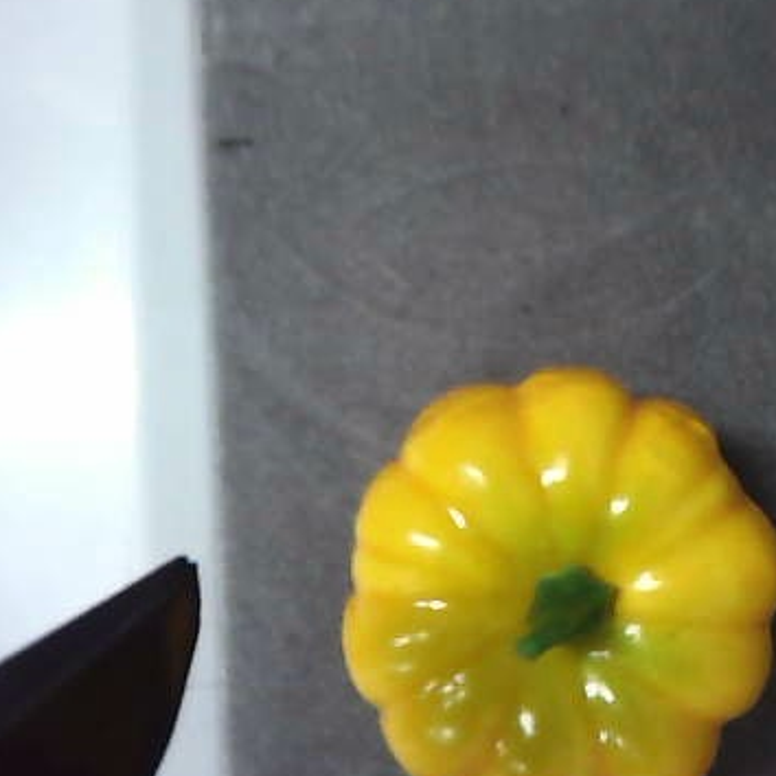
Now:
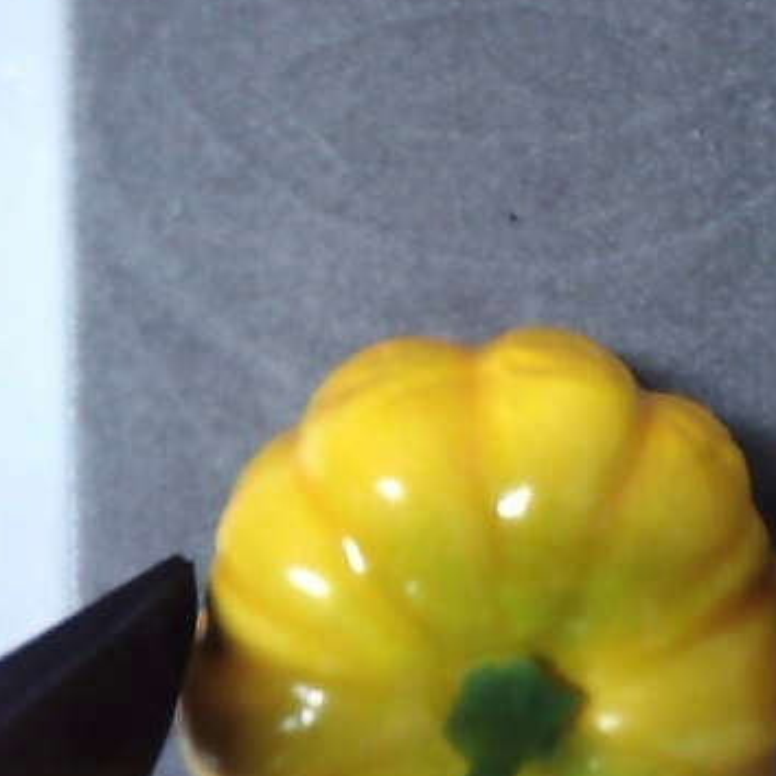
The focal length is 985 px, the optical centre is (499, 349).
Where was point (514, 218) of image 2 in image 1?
[527, 309]
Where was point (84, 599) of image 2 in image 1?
[229, 617]
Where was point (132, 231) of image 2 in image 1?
[255, 342]
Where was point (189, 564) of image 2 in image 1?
on the gripper
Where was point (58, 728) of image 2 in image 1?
on the gripper
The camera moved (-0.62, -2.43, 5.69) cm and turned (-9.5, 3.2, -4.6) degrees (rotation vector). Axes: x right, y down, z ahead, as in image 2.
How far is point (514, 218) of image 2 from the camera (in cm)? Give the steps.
Match in image 1: (527, 309)
Lens distortion: small
Corrected for the turn = (527, 309) rotated by (9.5, -3.2, 4.6) degrees = (482, 143)
Disparity in y = 143 − 218 = -75 px
Pixels from centre = 143 − 349 = -206 px
Depth = (focal length × move down − pixels from centre × move ahead) ÷ disparity = (985 × (-2.43) − (-206) × 5.69) ÷ (-75) = (-2393.55 − (-1172.14)) ÷ (-75) = -1221.41 ÷ (-75) = 16.3 cm
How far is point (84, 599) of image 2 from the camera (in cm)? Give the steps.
Match in image 1: (229, 617)
Lens distortion: small
Corrected for the turn = (229, 617) rotated by (9.5, -3.2, 4.6) degrees = (164, 427)
Disparity in y = 427 − 599 = -172 px
Pixels from centre = 427 − 349 = 78 px
Depth = (focal length × move down − pixels from centre × move ahead) ÷ disparity = (985 × (-2.43) − 78 × 5.69) ÷ (-172) = (-2393.55 − 443.82) ÷ (-172) = -2837.37 ÷ (-172) = 16.5 cm
